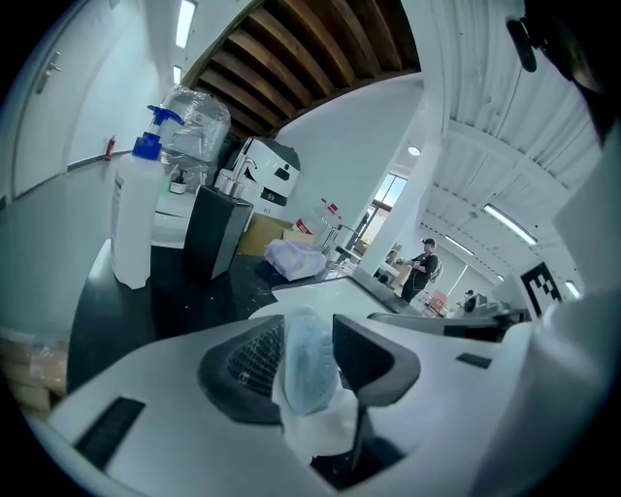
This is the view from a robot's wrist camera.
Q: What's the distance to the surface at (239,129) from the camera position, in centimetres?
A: 154.2
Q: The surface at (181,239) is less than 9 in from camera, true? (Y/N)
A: N
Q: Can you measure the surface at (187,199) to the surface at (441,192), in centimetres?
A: 416.7
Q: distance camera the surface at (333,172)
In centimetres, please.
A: 121.6
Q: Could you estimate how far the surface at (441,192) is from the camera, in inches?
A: 98.7
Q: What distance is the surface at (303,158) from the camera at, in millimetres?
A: 1404
